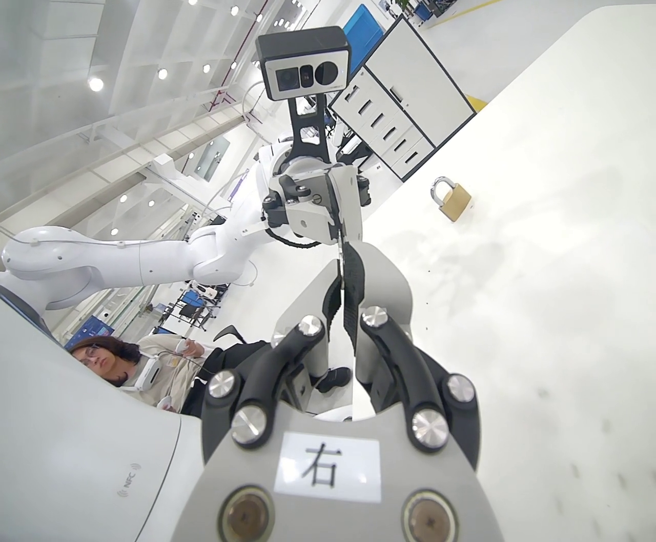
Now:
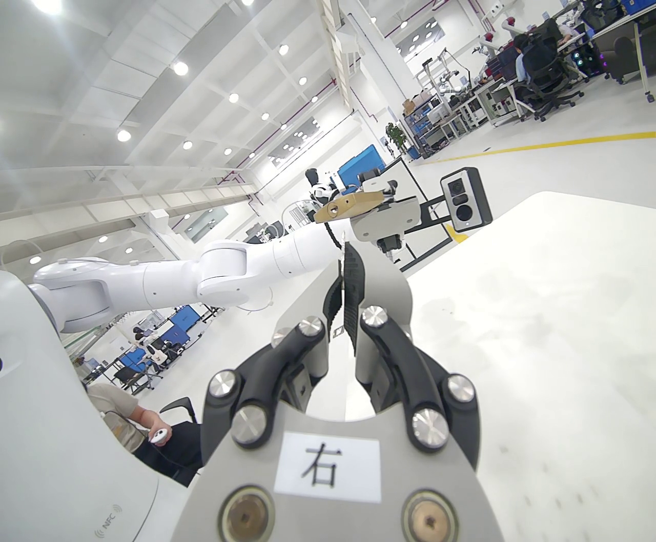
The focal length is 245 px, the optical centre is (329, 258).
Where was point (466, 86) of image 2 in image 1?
out of view
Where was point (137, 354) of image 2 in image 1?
[193, 293]
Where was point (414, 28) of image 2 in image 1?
out of view
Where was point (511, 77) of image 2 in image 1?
out of view
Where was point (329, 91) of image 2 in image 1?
out of view
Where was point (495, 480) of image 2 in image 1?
[527, 435]
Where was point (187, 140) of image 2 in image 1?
[160, 68]
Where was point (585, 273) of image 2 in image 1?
out of view
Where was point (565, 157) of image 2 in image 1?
out of view
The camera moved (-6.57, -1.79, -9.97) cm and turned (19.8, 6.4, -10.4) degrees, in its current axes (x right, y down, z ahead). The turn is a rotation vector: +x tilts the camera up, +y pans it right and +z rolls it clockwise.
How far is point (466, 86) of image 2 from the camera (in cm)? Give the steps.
In image 1: out of view, so can't triangulate
Depth ≈ 522.3 cm
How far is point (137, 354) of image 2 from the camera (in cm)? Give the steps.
In image 1: (193, 293)
Lens distortion: too large to triangulate
Depth ≈ 474.3 cm
